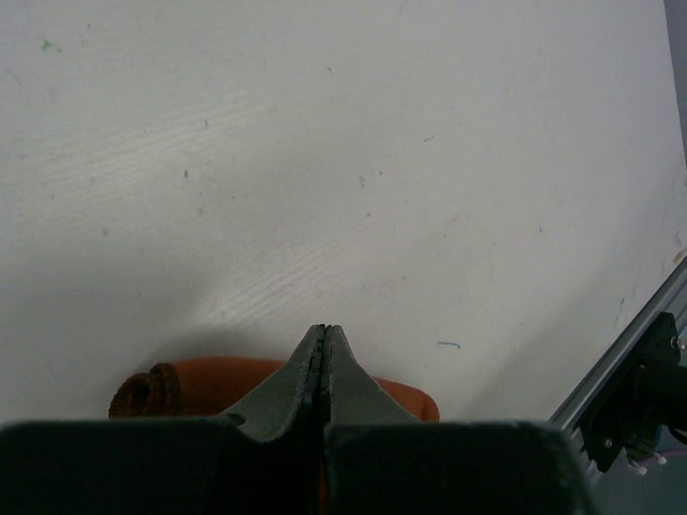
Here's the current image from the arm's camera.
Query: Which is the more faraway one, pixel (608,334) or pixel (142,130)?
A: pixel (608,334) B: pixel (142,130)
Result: A
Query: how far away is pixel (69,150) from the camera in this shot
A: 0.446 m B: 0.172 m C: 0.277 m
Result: B
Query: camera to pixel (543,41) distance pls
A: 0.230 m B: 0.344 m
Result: B
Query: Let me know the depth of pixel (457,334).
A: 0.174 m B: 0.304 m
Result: B
